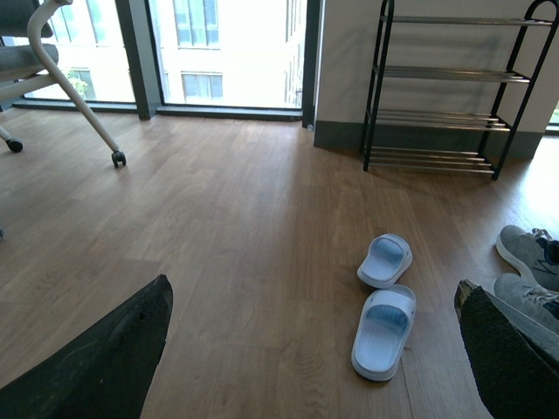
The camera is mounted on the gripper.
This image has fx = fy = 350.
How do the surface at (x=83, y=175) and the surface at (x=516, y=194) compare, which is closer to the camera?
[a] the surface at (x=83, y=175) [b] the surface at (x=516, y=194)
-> b
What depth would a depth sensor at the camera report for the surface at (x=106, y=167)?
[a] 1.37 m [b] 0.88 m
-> a
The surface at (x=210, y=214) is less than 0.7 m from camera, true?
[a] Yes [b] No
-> b
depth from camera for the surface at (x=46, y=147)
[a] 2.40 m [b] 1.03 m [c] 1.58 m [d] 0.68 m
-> c
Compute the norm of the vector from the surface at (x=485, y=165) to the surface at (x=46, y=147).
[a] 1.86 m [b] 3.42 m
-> a
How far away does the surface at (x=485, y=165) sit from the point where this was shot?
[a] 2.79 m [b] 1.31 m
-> b
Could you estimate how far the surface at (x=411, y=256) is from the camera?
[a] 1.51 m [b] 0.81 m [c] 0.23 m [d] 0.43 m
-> b
